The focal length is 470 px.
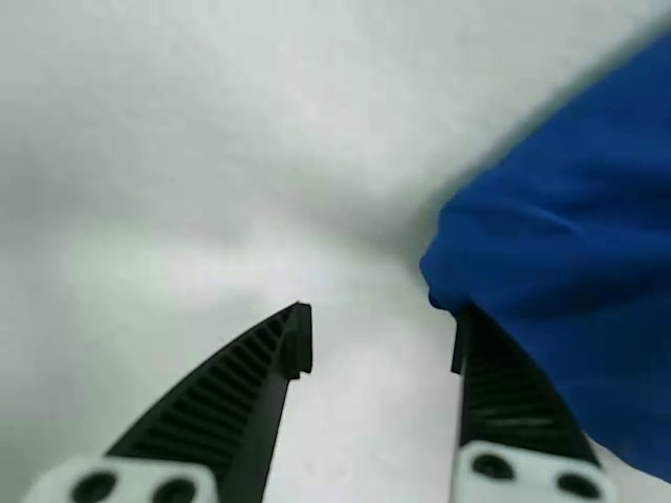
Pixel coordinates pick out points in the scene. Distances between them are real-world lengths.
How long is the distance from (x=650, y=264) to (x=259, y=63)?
0.121 m

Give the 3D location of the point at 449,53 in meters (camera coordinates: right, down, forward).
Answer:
(0.028, -0.049, 0.117)

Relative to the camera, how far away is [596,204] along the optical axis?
0.427 feet

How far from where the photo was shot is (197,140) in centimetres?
12.7

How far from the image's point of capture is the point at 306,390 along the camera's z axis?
0.568ft

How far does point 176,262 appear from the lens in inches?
5.74

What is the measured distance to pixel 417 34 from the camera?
0.375ft

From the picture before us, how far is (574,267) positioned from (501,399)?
2.39 inches

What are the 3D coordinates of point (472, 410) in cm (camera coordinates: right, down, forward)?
(2.6, 3.0, 8.9)

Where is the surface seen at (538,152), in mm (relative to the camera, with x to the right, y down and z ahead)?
(53, -26, 125)

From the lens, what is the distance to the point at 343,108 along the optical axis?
0.403ft

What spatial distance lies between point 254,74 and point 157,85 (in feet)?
0.081

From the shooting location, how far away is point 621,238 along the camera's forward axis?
0.132 metres

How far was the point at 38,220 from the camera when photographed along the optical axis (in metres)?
0.139

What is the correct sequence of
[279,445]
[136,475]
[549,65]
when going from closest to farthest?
1. [136,475]
2. [549,65]
3. [279,445]

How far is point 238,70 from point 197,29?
0.50 inches

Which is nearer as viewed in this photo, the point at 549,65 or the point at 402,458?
the point at 549,65

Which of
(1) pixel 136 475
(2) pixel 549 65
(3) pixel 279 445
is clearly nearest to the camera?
(1) pixel 136 475

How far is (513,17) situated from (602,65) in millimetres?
26

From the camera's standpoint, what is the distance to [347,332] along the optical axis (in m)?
0.160

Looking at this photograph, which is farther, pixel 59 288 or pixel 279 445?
pixel 279 445

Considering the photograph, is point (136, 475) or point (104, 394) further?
point (104, 394)

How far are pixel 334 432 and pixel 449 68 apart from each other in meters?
0.135
